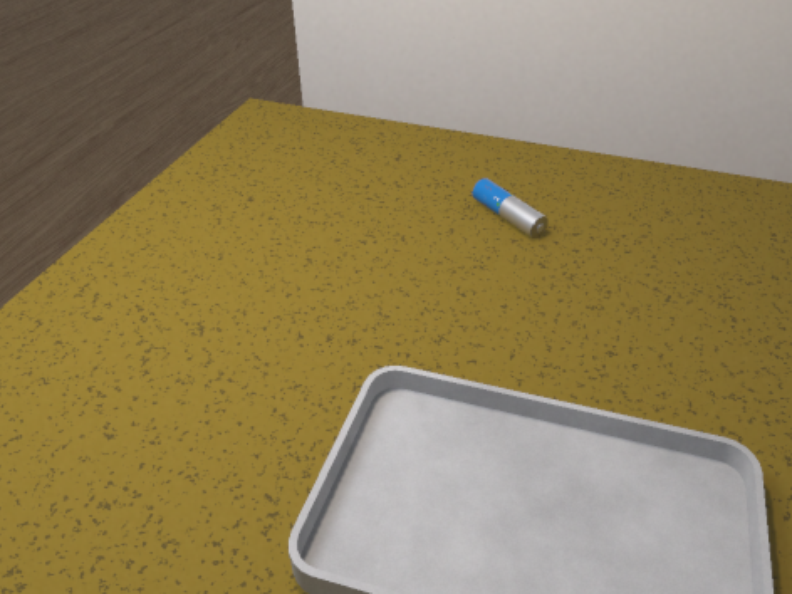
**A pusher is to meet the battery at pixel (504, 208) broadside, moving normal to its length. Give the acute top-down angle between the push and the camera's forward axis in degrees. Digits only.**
55

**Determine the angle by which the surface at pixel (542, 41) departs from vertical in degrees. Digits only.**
0

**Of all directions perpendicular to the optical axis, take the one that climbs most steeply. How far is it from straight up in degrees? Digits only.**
40

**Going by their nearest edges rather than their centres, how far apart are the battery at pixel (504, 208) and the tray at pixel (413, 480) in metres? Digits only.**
0.162

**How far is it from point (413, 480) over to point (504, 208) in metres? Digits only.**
0.240

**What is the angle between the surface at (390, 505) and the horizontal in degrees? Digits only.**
0

